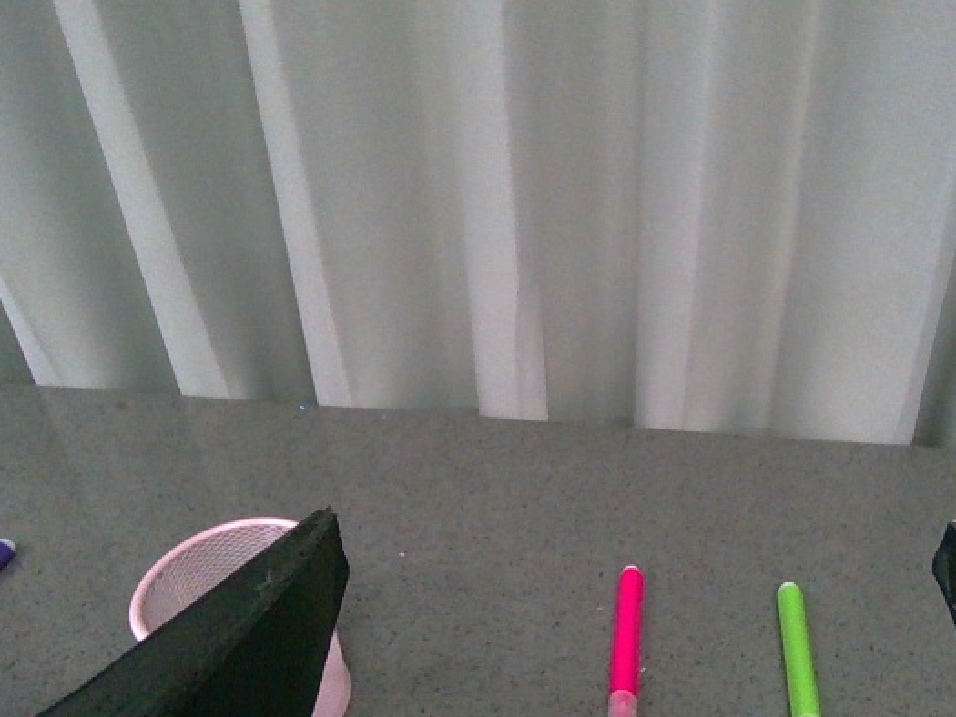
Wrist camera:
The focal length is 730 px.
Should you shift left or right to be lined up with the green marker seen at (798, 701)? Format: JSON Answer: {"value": "right"}
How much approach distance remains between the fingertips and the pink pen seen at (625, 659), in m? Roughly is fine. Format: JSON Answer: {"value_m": 0.20}
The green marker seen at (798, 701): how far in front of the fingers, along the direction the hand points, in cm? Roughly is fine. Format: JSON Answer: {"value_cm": 17}
